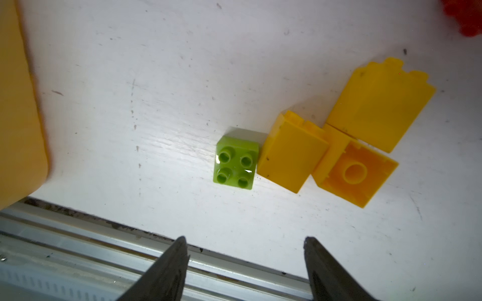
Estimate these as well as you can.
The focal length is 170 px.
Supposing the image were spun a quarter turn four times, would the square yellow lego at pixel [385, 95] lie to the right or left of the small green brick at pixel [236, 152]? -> right
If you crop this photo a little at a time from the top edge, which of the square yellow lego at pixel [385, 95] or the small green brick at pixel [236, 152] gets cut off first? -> the square yellow lego
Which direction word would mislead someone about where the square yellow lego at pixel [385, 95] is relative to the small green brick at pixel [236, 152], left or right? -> left
